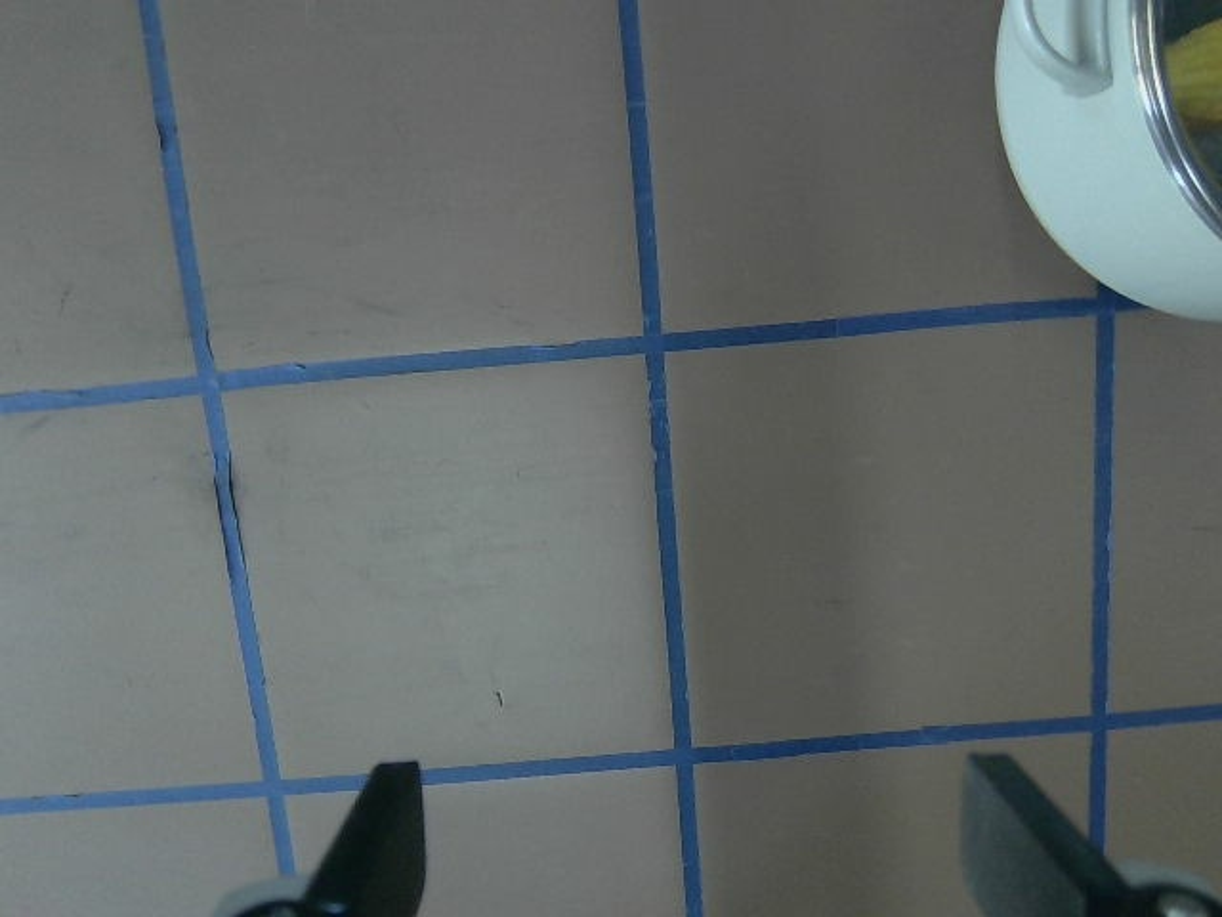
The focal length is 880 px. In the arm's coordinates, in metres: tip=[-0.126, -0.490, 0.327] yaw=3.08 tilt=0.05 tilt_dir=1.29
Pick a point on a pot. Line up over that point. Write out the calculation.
Pot: pixel (1117, 180)
Where the gripper would land: (646, 472)
Offset right in the image ≈ 0.191 m
Offset up in the image ≈ 0.136 m
Image right, in the arm's axes = (cos(yaw), sin(yaw)) = (cos(3.08), sin(3.08)) = (-0.998, 0.062)
Image up, in the arm's axes = (-sin(yaw), cos(yaw)) = (-0.062, -0.998)
Move = offset right × image right + offset up × image up = 0.191 × (-0.998, 0.062) + 0.136 × (-0.062, -0.998) = (-0.199, -0.124) m
Goal = tip + move = (-0.126, -0.490) + (-0.199, -0.124) = (-0.325, -0.614) m
Length of the move = √((-0.199)² + (-0.124)²) = 0.234 m
Already lined up (within 0.02 m)? 0.234 ≥ 0.02, so no
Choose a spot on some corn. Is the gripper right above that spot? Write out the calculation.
Corn: pixel (1194, 58)
Where the gripper would land: (646, 472)
Offset right in the image ≈ 0.233 m
Offset up in the image ≈ 0.190 m
Image right, in the arm's axes = (cos(yaw), sin(yaw)) = (cos(3.08), sin(3.08)) = (-0.998, 0.062)
Image up, in the arm's axes = (-sin(yaw), cos(yaw)) = (-0.062, -0.998)
Move = offset right × image right + offset up × image up = 0.233 × (-0.998, 0.062) + 0.190 × (-0.062, -0.998) = (-0.244, -0.175) m
Goal = tip + move = (-0.126, -0.490) + (-0.244, -0.175) = (-0.370, -0.665) m
Length of the move = √((-0.244)² + (-0.175)²) = 0.300 m
Lined up (within 0.02 m)? 0.300 ≥ 0.02, so no
